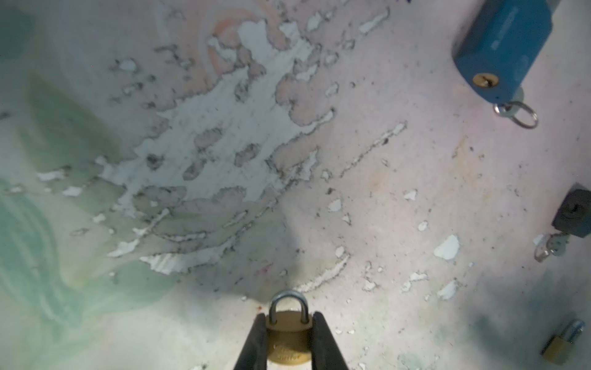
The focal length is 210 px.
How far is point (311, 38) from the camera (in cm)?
8.4
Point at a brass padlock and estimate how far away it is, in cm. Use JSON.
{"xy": [288, 324], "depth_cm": 8.4}
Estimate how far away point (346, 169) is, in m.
0.104
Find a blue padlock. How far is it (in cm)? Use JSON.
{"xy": [505, 39], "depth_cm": 9.3}
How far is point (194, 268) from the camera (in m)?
0.095
